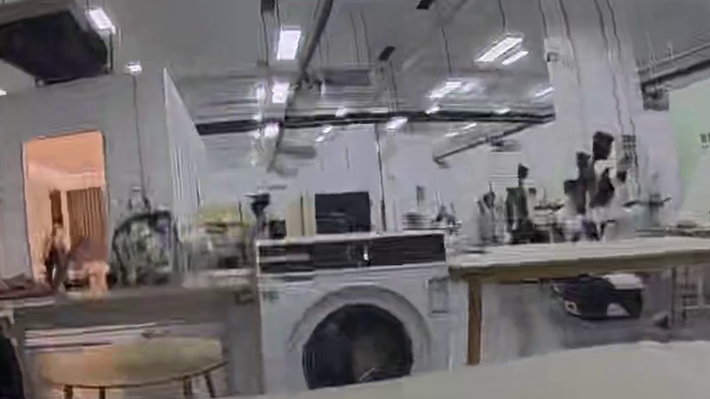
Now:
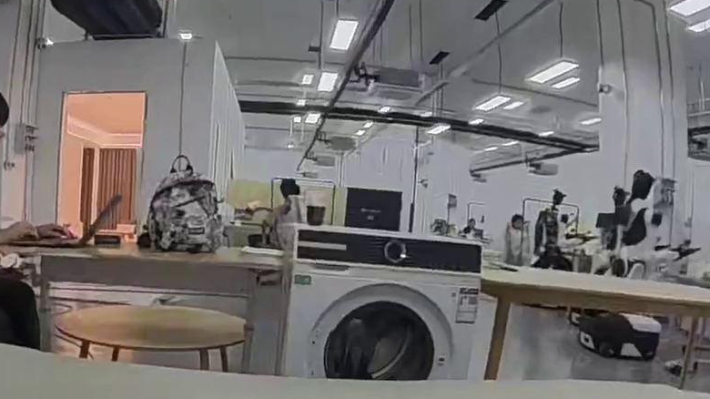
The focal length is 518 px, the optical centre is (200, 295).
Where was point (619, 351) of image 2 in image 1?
[605, 313]
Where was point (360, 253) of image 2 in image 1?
[325, 260]
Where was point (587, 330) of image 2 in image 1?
[571, 297]
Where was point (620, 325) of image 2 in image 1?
[602, 288]
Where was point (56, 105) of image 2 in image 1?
[15, 154]
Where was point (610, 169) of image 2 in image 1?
[569, 135]
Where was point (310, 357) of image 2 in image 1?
[289, 370]
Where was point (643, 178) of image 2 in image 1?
[602, 138]
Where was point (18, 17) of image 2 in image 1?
out of view
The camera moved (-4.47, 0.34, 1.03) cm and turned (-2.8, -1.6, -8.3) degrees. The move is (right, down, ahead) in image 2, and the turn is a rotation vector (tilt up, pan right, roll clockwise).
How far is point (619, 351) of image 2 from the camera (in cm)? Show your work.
Same point in image 1: (605, 313)
Lens distortion: too large to triangulate
Depth by eye ≈ 328.1 cm
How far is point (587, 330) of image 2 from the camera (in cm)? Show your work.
Same point in image 1: (571, 297)
Lens distortion: too large to triangulate
Depth by eye ≈ 355.2 cm
